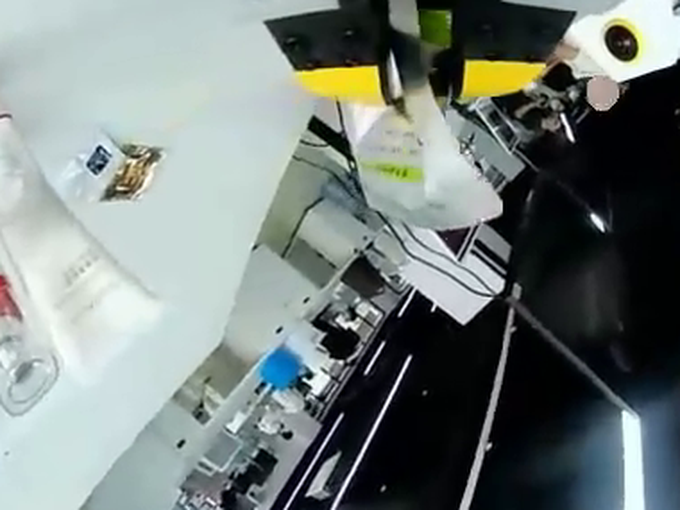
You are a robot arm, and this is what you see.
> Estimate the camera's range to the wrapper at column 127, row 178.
13.4 inches
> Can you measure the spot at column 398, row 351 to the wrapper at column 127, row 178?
216.5 inches
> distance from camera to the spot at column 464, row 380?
149.8 inches
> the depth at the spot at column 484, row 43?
2.9 inches
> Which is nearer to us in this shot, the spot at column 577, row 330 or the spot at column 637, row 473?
the spot at column 577, row 330
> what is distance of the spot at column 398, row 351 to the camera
216.9 inches
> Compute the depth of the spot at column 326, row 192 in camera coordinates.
147.5 inches
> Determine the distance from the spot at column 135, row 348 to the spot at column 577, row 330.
30.0 inches
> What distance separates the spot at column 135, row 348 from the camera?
23.5 inches
